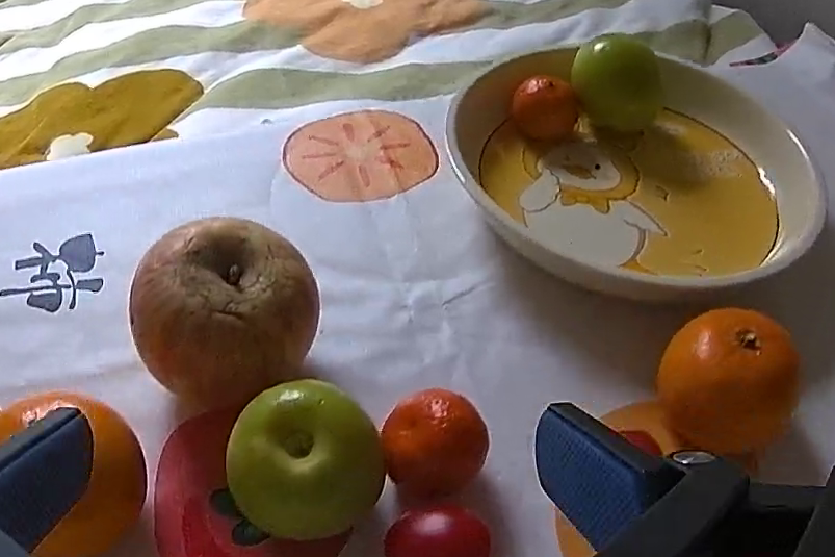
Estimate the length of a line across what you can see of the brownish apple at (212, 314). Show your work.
Physical span ≈ 7.0 cm
Endpoints: (138, 353), (308, 265)
Apparent span = sqrt((308 - 138)^2 + (353 - 265)^2) = 191 px
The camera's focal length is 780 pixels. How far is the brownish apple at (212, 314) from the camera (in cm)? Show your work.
Depth = focal length * physical span / apparent span = 780 * 7.0 / 191 = 28.6 cm
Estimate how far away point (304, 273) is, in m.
0.289
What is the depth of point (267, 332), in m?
0.268
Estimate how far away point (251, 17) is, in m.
0.932
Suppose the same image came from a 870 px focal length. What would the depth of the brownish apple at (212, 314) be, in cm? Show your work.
Depth = focal length * physical span / apparent span = 870 * 7.0 / 191 = 31.9 cm
